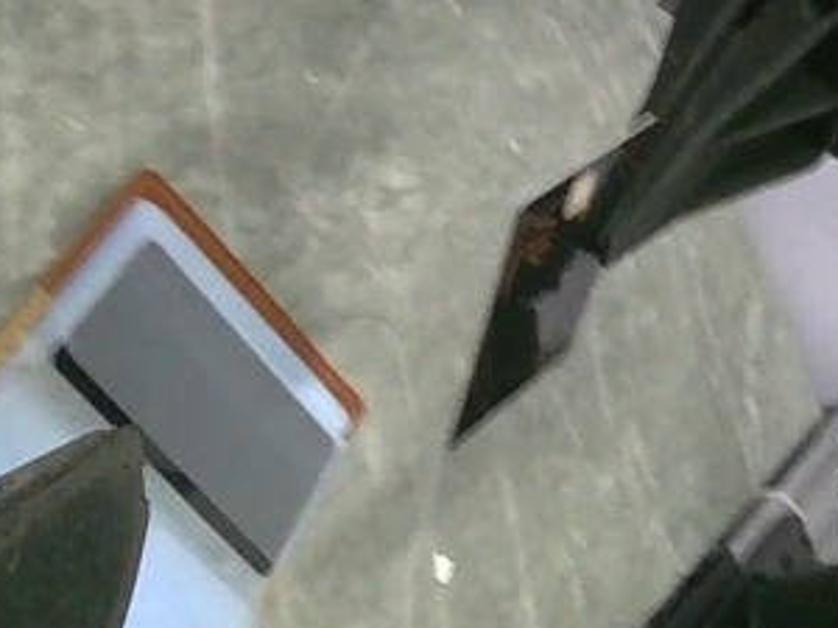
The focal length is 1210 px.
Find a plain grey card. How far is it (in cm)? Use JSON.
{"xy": [160, 361], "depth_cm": 32.5}
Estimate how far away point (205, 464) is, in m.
0.33
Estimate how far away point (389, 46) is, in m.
0.49
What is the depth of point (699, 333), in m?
0.66
